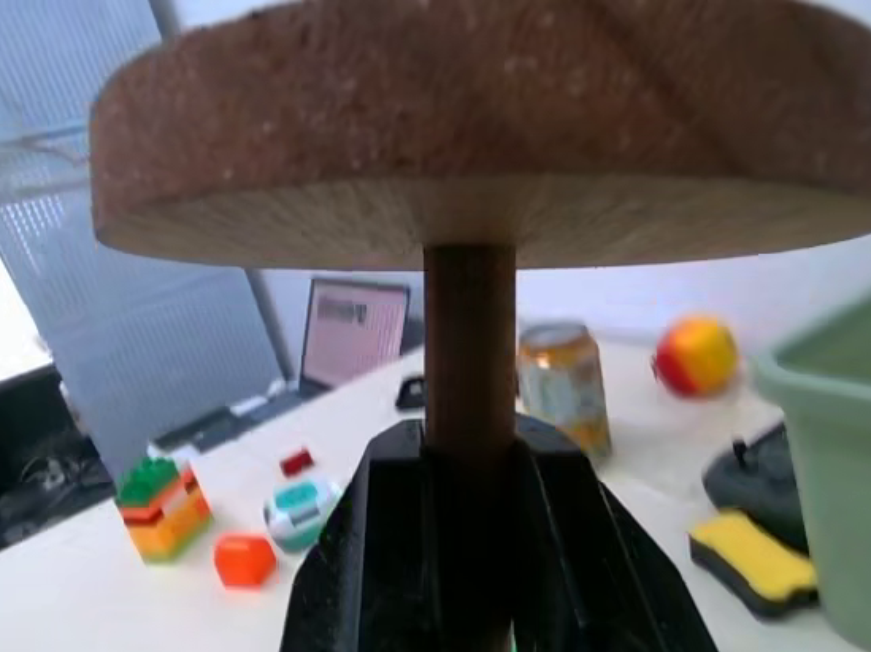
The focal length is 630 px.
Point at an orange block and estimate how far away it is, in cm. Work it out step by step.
Pixel: (241, 556)
Edge pixels: (214, 559), (275, 559)
Span in pixels = 275 − 214 = 61 px
Actual span ≈ 4.8 cm
Depth = focal length × actual span / span in pixels = 630 × 4.8 / 61 = 49.6 cm
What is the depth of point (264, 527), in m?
0.59
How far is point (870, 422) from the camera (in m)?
0.25
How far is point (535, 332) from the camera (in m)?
0.51
